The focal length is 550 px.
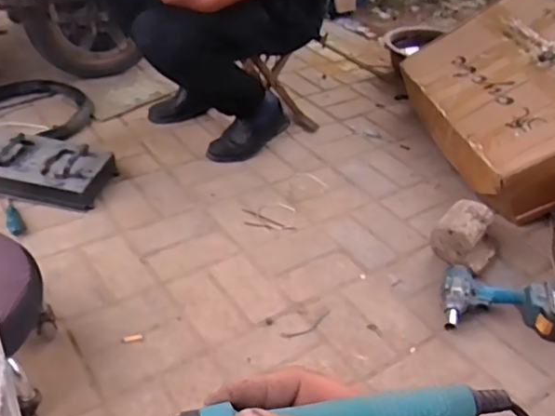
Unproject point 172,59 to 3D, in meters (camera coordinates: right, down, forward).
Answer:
(-0.246, -0.350, 1.309)

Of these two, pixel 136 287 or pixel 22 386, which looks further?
pixel 136 287

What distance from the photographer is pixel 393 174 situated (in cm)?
144.4

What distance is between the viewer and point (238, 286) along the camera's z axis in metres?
1.11

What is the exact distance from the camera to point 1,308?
29.48 inches

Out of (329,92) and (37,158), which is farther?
(329,92)

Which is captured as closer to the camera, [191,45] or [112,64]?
[191,45]

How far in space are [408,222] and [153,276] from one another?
1.926 feet

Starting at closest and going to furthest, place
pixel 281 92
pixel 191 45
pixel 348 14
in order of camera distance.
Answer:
pixel 191 45 < pixel 281 92 < pixel 348 14

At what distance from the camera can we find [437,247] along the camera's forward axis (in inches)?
45.85

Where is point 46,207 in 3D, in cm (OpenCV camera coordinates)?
(-52.7, -0.2, 126.4)

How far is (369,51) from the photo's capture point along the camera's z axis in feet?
6.69

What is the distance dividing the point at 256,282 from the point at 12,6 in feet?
3.67

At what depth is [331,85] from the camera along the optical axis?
188.1cm

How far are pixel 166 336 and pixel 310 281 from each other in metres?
0.31

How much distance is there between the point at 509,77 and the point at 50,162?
1126 millimetres

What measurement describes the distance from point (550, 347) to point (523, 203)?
1.119 feet

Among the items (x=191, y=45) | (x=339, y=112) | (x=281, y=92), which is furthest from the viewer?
(x=339, y=112)

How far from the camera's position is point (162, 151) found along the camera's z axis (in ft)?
4.85

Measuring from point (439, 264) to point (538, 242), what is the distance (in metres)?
0.28

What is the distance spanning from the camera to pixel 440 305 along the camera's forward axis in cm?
106.5

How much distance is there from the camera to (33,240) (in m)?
1.17

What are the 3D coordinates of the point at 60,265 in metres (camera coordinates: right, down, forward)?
(-0.445, 0.118, 1.135)
